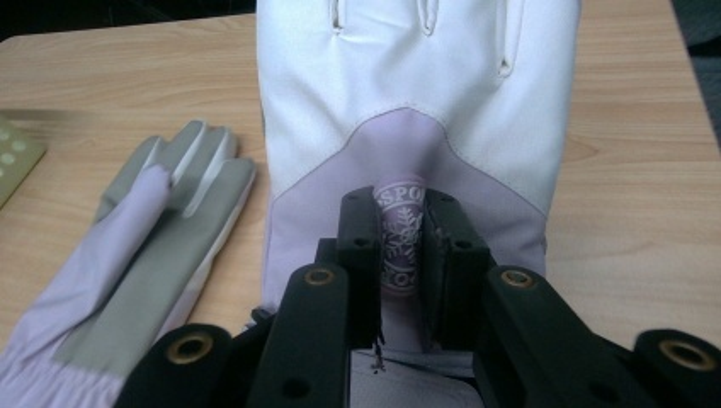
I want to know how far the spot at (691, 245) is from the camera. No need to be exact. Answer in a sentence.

I'd estimate 7 inches.

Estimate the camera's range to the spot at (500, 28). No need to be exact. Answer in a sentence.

Its depth is about 5 inches.

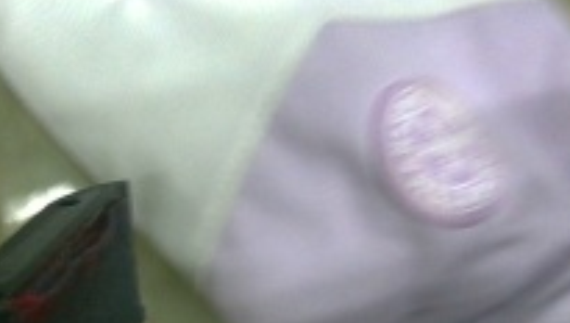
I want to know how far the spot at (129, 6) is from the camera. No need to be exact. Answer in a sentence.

I'd estimate 5 inches.

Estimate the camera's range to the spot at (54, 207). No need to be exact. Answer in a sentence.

Its depth is about 3 inches.

